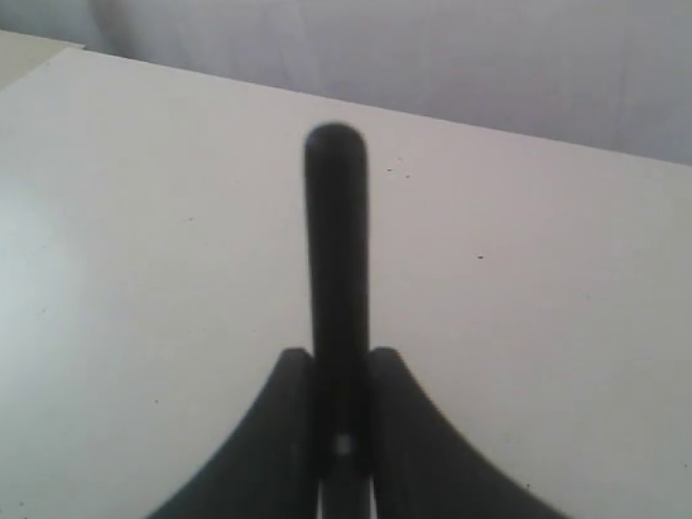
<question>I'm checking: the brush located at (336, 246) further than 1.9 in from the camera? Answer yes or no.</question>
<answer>Yes</answer>
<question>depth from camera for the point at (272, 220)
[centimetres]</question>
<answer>~52.8 cm</answer>
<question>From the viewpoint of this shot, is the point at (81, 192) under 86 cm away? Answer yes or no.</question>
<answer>Yes</answer>
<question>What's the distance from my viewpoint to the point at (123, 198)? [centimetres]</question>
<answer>~60.7 cm</answer>
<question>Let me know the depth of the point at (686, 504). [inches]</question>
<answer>~12.0 in</answer>
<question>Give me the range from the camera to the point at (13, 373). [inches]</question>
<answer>~18.7 in</answer>
